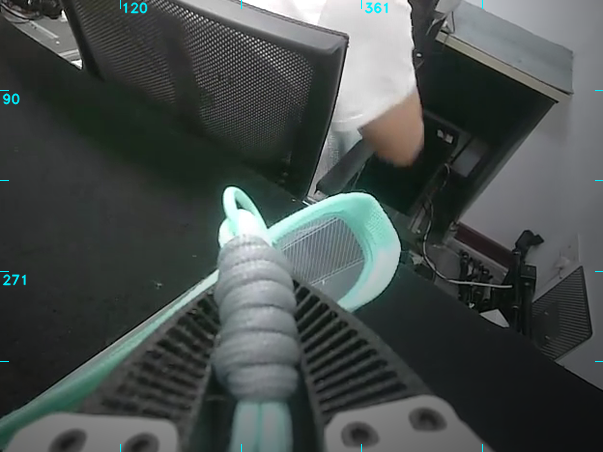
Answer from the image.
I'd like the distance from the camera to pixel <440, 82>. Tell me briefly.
Pixel <440, 82> is at a depth of 147.5 centimeters.
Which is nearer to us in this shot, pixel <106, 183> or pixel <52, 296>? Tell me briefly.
Comparing pixel <106, 183> and pixel <52, 296>, the smaller distance from the camera belongs to pixel <52, 296>.
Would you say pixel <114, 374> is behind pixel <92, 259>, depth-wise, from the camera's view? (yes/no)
No
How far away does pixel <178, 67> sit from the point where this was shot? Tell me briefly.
The distance between the lens and pixel <178, 67> is 55.5 centimeters.
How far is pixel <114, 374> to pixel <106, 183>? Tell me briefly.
In the real scene, pixel <114, 374> and pixel <106, 183> are separated by 36.0 centimeters, point to point.
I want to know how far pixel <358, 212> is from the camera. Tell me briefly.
The z-distance from the camera to pixel <358, 212> is 18.2 centimeters.
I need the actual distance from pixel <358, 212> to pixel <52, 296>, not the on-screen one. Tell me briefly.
The distance from pixel <358, 212> to pixel <52, 296> is 25.2 centimeters.
